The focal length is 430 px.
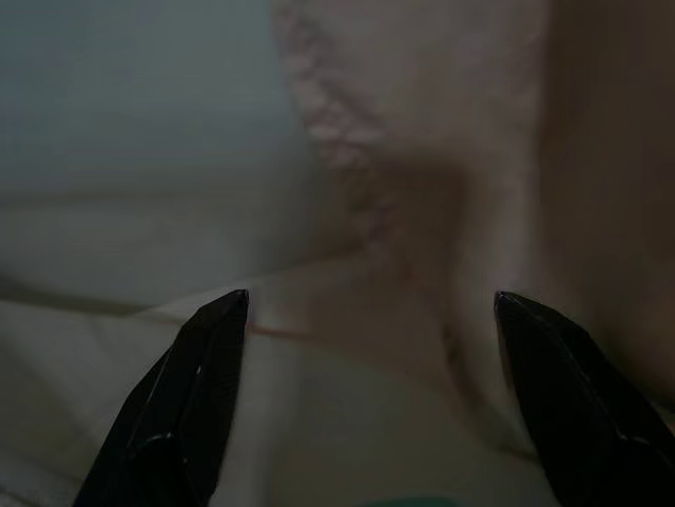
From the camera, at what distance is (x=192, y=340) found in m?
0.084

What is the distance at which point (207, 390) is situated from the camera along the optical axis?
0.257 feet

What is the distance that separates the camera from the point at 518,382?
0.324 ft

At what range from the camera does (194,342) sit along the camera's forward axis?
3.30 inches

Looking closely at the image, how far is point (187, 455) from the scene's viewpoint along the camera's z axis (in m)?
0.070

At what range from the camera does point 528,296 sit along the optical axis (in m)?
0.115

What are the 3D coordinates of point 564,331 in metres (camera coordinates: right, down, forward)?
(0.045, 0.017, 0.084)

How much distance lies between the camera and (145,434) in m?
0.067

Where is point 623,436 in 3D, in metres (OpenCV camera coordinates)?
(0.044, 0.029, 0.066)

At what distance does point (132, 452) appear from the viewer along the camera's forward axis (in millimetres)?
65

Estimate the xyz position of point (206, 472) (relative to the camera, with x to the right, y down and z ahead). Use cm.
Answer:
(-2.5, 4.1, 7.8)

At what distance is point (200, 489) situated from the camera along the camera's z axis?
7.6cm

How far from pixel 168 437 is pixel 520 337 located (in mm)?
76
